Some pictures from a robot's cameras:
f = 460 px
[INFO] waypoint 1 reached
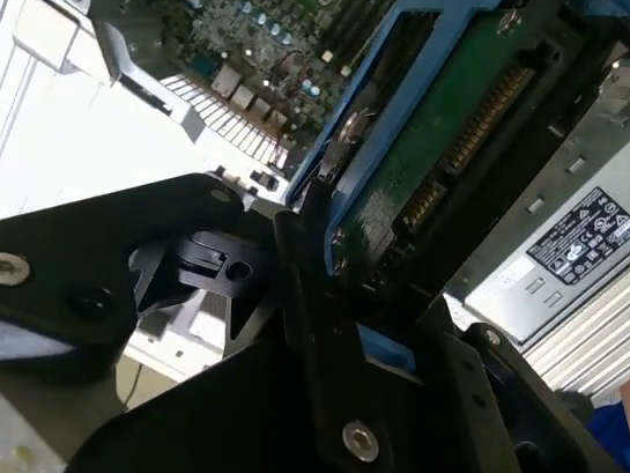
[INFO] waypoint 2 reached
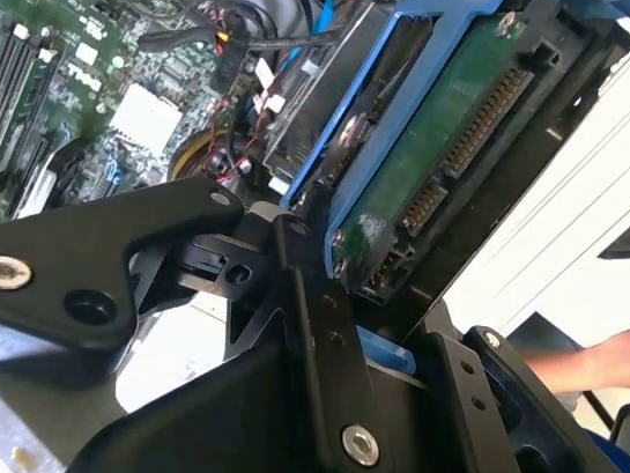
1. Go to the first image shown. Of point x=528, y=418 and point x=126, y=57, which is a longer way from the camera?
point x=126, y=57
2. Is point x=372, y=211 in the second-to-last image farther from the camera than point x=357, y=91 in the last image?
no
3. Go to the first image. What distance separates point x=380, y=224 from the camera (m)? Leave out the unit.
0.112
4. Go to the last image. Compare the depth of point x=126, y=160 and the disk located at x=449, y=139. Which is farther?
point x=126, y=160
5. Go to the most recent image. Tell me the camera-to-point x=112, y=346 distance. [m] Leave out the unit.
0.066
